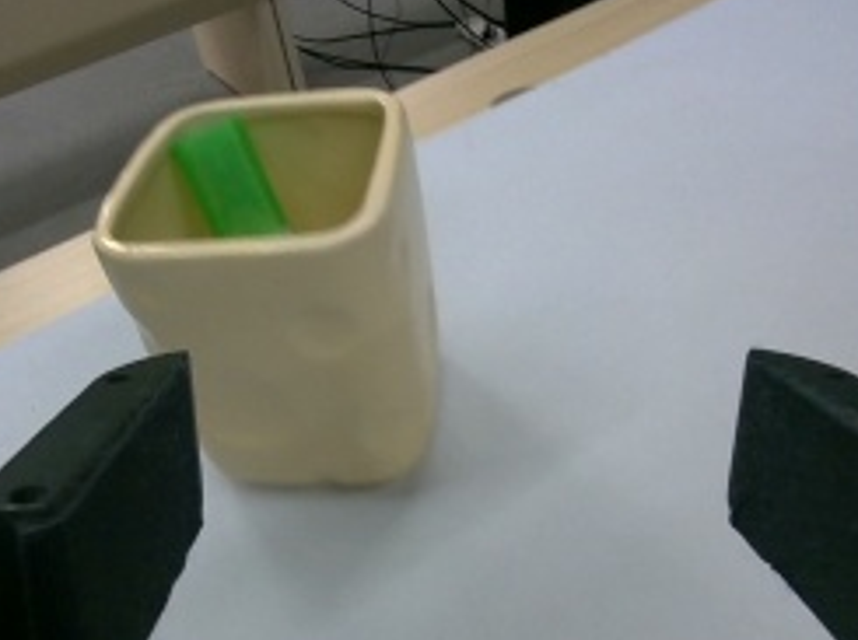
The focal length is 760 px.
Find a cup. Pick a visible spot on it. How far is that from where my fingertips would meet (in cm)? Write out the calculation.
Where the fingertips would meet: pixel (471, 393), depth ≈ 11.4 cm
Cup: pixel (285, 344), depth ≈ 21.6 cm
Forward = object depth − fingertip depth = 21.6 − 11.4 = 10.2 cm
Right of the fingertips ≈ -4.4 cm
Down from the fingertips ≈ -0.7 cm
Distance = √(forward² + right² + down²) = √(10.2² + (-4.4)² + (-0.7)²) = 11.1 cm
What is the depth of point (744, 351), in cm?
30.6
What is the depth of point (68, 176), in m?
1.932
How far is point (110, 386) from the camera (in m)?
0.091
